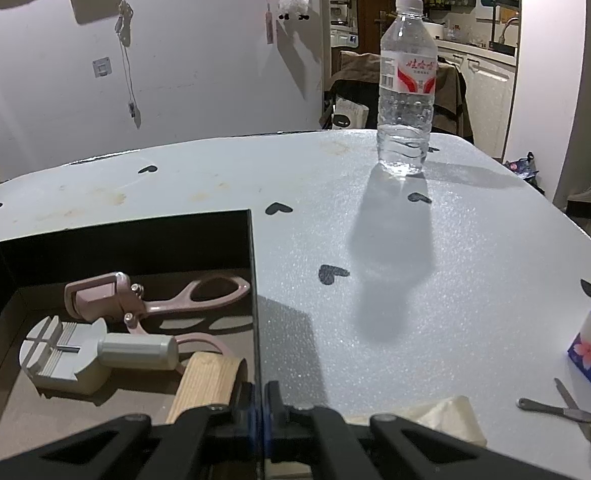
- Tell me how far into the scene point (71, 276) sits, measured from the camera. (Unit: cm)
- 23.7 cm
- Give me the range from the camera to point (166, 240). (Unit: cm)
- 23.4 cm
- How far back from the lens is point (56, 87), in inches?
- 36.6 in
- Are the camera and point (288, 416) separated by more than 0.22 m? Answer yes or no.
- no
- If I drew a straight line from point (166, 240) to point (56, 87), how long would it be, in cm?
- 107.1 cm
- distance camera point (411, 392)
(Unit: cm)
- 19.5 cm
